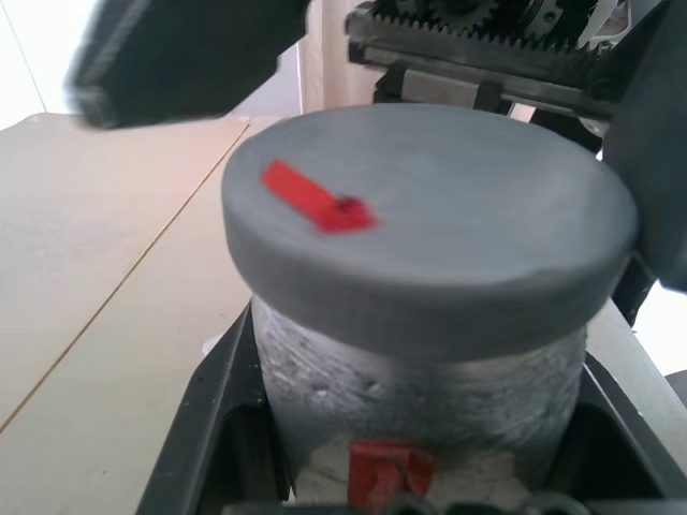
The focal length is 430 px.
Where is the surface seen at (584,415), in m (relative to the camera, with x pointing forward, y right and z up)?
(0.062, 0.036, -0.023)

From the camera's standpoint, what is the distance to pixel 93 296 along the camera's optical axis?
1.109ft

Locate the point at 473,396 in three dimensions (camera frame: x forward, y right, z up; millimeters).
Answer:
(56, 17, -18)

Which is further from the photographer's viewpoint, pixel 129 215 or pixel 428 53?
pixel 129 215

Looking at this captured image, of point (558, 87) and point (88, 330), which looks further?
point (88, 330)

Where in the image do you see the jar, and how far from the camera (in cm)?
(424, 370), 5.6 cm

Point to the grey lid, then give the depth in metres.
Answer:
[429,230], 0.056 metres

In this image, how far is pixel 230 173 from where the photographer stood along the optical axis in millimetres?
65

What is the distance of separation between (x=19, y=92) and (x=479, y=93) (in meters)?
0.882

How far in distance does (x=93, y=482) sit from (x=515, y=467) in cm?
23.2

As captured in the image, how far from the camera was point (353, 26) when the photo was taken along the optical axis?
9.8cm

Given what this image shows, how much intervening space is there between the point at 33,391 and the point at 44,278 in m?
0.133

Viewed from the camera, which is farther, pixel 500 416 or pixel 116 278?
pixel 116 278

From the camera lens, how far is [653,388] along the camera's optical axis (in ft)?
0.832

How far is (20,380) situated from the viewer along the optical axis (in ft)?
0.888

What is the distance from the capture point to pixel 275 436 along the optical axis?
64 mm

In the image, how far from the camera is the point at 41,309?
1.073ft

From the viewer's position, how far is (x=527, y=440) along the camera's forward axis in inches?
2.32
